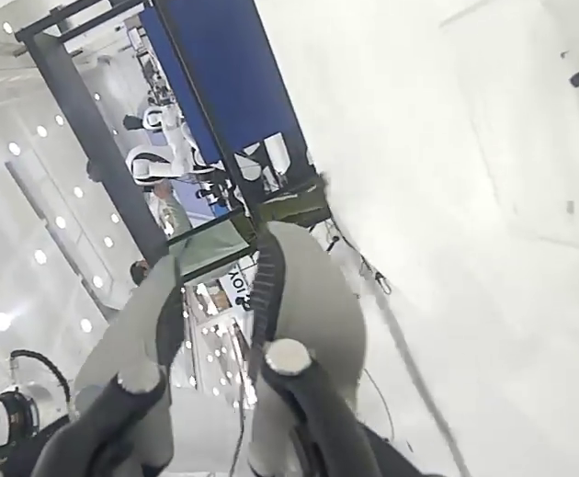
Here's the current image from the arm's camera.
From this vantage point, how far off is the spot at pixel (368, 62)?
0.362 metres

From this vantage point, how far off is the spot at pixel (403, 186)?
0.398 metres

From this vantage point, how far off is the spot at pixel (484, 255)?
0.321 metres

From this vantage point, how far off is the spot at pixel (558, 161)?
0.226 metres

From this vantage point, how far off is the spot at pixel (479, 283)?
0.344 metres

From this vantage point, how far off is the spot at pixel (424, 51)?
0.288 metres

